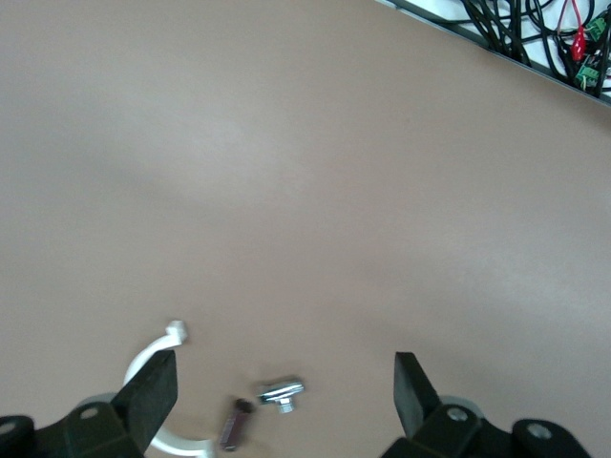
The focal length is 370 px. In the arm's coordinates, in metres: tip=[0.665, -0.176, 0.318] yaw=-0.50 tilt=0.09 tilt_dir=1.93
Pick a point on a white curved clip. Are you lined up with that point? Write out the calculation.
White curved clip: at (166, 441)
Spot straight below the gripper: (317, 272)
Error right in the picture ≈ -0.212 m
Error up in the picture ≈ -0.231 m
Picture right, in the arm's axes = (cos(yaw), sin(yaw)) = (cos(-0.50), sin(-0.50)) = (0.878, -0.479)
Picture up, in the arm's axes = (-sin(yaw), cos(yaw)) = (0.479, 0.878)
Move = error right × picture right + error up × picture up = -0.212 × (0.878, -0.479) + (-0.231) × (0.479, 0.878) = (-0.297, -0.101) m
New position = tip + move = (0.665, -0.176) + (-0.297, -0.101) = (0.368, -0.277) m
Distance to move = √((-0.297)² + (-0.101)²) = 0.314 m
Lined up (within 0.02 m)? 0.314 ≥ 0.02, so no
